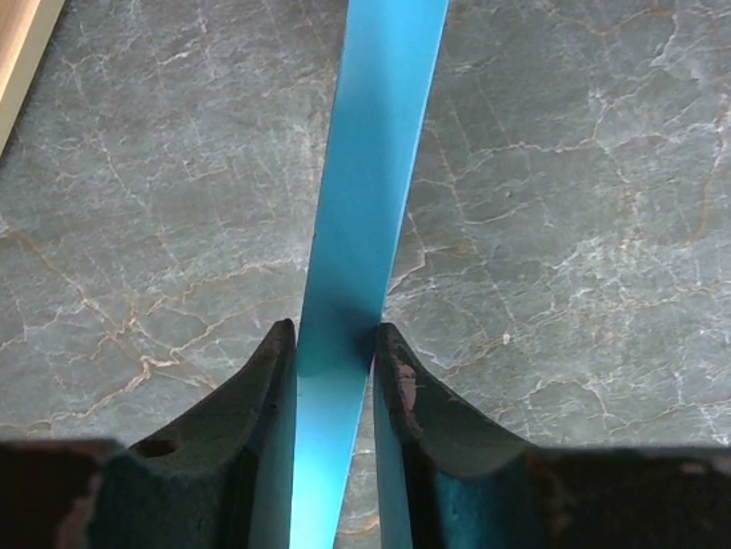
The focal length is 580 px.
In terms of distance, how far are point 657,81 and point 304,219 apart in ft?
0.341

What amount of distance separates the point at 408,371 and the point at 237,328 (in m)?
0.100

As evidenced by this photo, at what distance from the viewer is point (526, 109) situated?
0.158 m

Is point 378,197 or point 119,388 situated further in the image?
point 119,388

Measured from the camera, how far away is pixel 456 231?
0.568ft

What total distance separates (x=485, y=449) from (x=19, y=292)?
0.184 metres

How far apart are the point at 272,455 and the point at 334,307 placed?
0.055 meters

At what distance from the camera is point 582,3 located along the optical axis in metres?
0.147

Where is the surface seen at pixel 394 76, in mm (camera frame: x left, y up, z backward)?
(-6, 40, -116)

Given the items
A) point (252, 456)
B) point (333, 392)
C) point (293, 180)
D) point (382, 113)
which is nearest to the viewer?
point (252, 456)

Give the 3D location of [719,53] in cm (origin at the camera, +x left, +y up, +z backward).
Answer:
(-9.0, 5.6, -14.9)

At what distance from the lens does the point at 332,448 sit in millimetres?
147

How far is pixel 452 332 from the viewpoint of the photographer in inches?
7.33

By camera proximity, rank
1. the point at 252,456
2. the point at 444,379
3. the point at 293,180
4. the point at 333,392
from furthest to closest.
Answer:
the point at 444,379
the point at 293,180
the point at 333,392
the point at 252,456

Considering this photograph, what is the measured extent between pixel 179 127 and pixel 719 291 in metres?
0.167

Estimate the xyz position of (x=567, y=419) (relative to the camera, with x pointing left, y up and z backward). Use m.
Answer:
(-0.067, -0.048, -0.195)

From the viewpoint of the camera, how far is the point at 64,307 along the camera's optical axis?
196 mm

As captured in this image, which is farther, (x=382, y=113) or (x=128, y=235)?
(x=128, y=235)

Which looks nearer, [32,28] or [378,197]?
[378,197]

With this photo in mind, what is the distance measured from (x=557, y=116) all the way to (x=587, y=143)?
1.1 centimetres

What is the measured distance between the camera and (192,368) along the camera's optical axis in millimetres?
201

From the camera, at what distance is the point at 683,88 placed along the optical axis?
153 mm

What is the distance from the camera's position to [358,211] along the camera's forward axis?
0.412 feet
